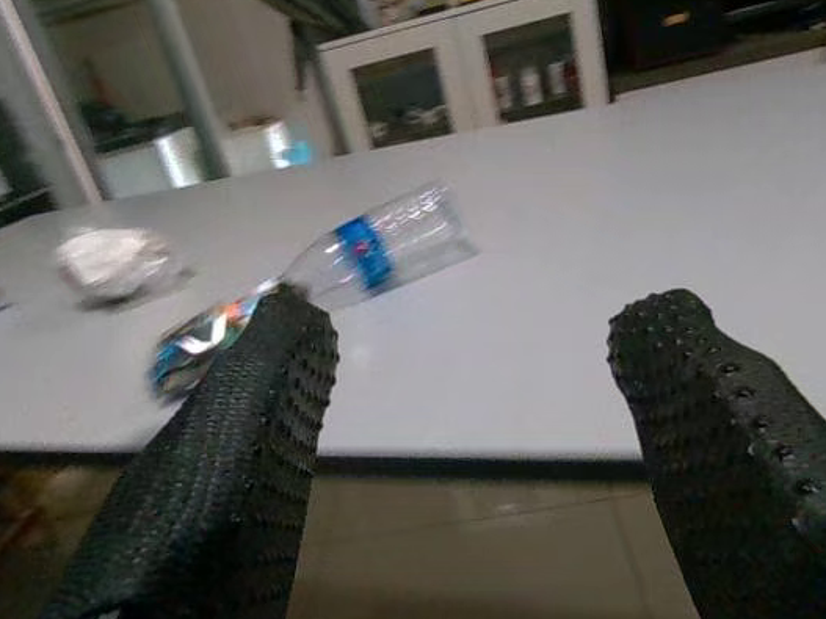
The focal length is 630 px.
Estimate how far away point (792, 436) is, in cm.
6.5
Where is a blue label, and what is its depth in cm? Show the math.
Location: (361, 242)
Opposite edges: (347, 223), (384, 281)
Size in pixels = sqrt((384 - 347)^2 + (281 - 223)^2) = 69 px
Physical size: about 4.7 cm
Distance = focal length * physical size / size in pixels = 630 * 4.7 / 69 = 42.9 cm
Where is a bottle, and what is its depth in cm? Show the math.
Location: (409, 237)
Opposite edges: (156, 359), (457, 215)
Size in pixels = sqrt((457 - 156)^2 + (359 - 215)^2) = 334 px
Physical size: about 21.9 cm
Distance = focal length * physical size / size in pixels = 630 * 21.9 / 334 = 41.3 cm
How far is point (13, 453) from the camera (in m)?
0.35
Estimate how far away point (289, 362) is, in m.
0.08
